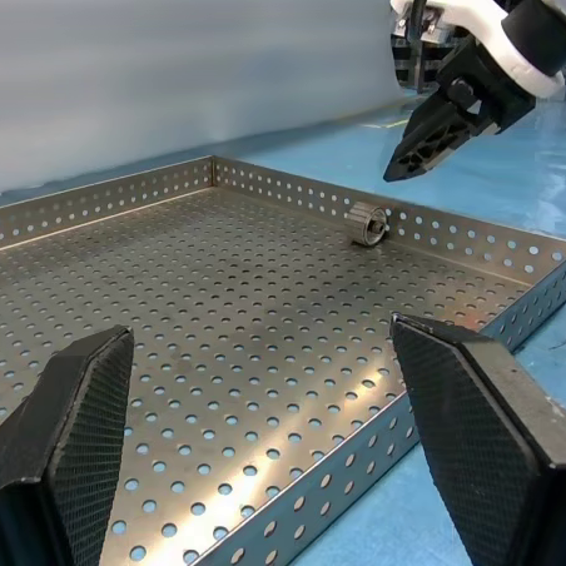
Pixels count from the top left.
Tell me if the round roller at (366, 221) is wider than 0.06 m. no
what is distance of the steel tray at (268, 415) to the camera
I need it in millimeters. 244 mm
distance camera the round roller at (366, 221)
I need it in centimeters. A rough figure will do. 40 cm
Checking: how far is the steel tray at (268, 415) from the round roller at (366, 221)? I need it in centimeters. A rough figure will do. 21 cm
